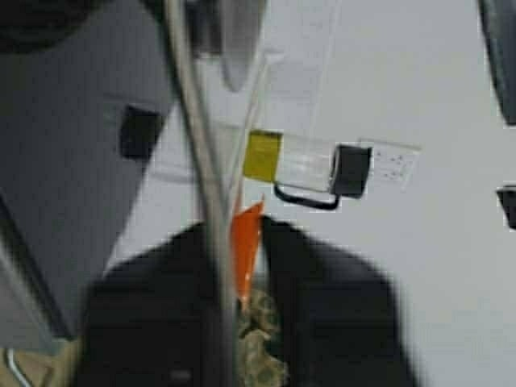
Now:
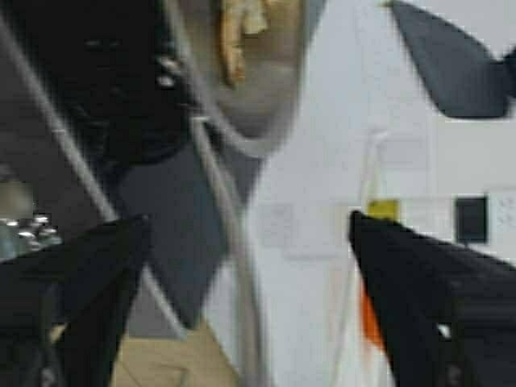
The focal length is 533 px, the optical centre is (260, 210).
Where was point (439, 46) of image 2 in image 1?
out of view
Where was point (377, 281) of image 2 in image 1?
on the gripper
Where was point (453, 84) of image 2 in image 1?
out of view
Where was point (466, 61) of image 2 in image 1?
out of view
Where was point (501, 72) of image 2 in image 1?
out of view
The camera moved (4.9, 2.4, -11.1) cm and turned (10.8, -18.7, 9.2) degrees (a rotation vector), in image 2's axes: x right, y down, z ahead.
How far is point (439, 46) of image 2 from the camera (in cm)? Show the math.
Match in image 1: out of view, so can't triangulate
Depth by eye ≈ 29.0 cm
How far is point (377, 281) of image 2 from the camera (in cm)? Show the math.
Match in image 1: it moves with the camera, so can't triangulate
Depth by eye ≈ 11.5 cm
